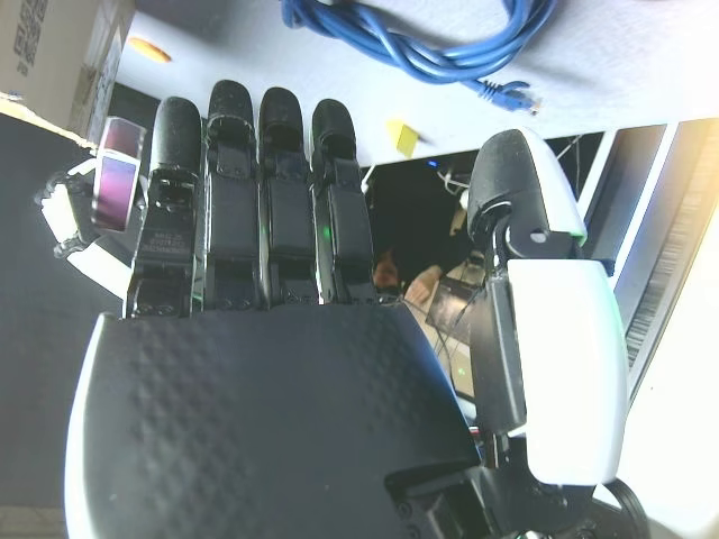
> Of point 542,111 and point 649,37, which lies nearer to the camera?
Point 649,37 is closer.
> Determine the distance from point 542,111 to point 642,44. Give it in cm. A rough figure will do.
Around 9 cm, point to point.
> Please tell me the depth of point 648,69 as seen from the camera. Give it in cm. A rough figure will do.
18 cm from the camera.
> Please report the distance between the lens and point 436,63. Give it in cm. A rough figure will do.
Close to 21 cm.
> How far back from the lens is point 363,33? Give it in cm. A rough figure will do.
Somewhere near 20 cm.
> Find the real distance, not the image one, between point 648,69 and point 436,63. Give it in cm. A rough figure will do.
I get 11 cm.
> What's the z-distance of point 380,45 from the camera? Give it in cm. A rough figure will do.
Around 20 cm.
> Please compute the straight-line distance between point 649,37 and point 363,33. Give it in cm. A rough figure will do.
That's roughly 14 cm.
